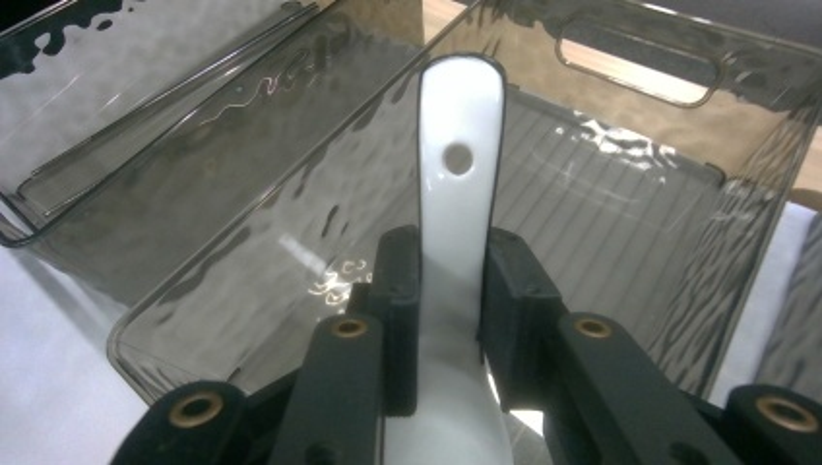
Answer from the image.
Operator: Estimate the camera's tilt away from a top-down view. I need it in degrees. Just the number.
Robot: 32
